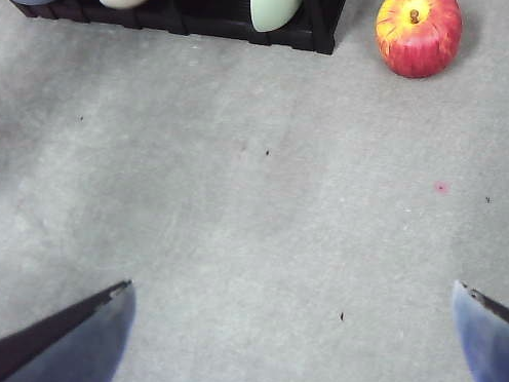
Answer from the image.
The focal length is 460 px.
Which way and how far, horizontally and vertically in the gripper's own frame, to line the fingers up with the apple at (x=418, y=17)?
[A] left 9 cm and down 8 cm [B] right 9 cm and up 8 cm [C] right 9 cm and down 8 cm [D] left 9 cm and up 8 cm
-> [B]
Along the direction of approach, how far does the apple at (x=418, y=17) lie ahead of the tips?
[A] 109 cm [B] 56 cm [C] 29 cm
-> [C]
